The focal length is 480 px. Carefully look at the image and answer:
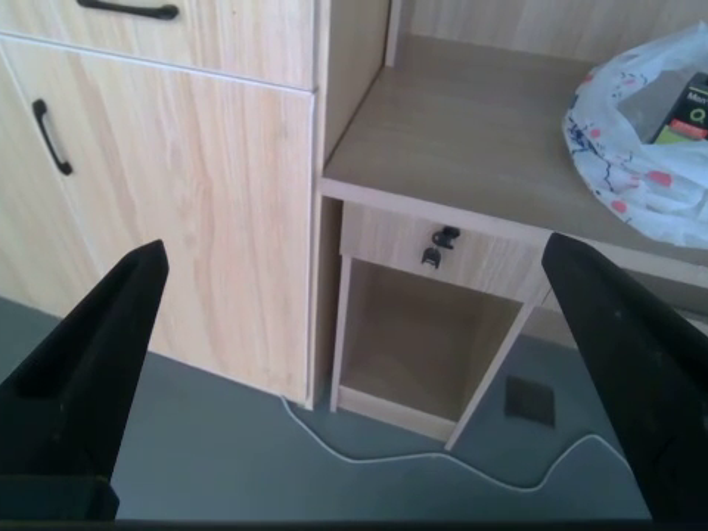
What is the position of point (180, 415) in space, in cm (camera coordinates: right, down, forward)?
(-37.9, 33.0, 102.3)

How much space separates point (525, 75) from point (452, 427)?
645 millimetres

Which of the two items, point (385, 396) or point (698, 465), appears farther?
point (385, 396)

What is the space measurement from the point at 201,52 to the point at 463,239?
36.7 cm

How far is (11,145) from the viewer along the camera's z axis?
2.252 feet

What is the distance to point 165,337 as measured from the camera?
0.961 m

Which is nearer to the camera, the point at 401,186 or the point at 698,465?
the point at 698,465

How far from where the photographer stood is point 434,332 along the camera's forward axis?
1.083 m

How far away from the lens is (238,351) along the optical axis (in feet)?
3.005

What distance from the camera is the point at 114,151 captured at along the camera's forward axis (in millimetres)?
636

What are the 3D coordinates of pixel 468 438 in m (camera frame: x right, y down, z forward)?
(0.240, 0.369, 1.044)

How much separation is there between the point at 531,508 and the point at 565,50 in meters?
0.833

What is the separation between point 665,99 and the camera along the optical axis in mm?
648

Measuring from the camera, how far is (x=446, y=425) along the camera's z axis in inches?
38.43

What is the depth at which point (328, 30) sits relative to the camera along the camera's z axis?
1.549ft

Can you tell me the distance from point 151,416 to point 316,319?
50.5 cm
